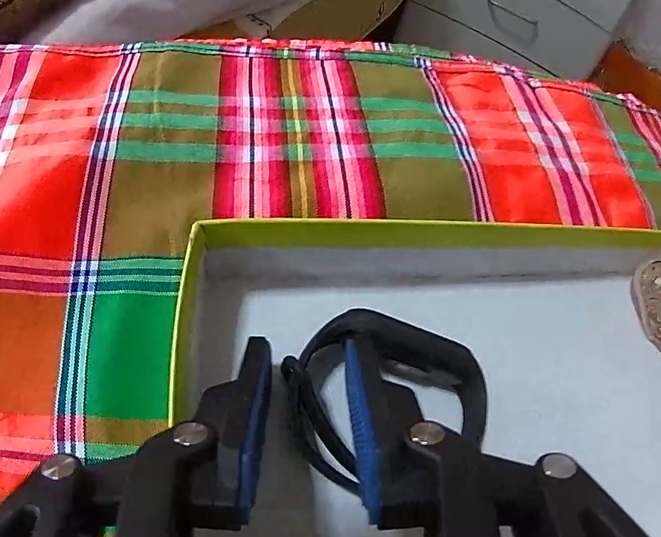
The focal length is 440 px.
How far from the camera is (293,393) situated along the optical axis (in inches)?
4.84

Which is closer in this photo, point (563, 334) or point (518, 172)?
point (563, 334)

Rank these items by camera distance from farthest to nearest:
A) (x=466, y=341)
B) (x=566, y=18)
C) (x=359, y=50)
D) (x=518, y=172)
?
(x=566, y=18) > (x=359, y=50) > (x=518, y=172) > (x=466, y=341)

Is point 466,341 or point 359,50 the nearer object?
point 466,341

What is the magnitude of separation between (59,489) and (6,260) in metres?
0.103

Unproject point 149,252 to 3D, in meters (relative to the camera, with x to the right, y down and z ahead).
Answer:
(-0.064, -0.005, 0.144)

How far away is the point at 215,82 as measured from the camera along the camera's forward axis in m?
0.187

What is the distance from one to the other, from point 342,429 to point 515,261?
0.293 ft

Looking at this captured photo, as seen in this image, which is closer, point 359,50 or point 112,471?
point 112,471

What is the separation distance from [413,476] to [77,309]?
0.116 metres

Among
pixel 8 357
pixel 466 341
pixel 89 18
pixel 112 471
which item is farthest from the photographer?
pixel 89 18

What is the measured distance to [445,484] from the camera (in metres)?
0.067

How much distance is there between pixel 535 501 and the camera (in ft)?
0.216

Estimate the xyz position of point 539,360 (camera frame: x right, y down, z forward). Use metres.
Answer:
(0.082, 0.037, 0.155)

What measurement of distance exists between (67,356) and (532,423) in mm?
163

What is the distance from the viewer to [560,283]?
0.174 metres

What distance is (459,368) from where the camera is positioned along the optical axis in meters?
0.130

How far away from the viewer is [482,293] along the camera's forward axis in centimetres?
16.3

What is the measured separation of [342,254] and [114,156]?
0.099m

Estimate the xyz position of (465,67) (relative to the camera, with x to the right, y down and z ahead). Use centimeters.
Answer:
(8.1, -11.6, 22.9)

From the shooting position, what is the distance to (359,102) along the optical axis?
7.72 inches

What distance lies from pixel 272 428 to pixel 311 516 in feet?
0.099

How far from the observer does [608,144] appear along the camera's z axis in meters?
0.234
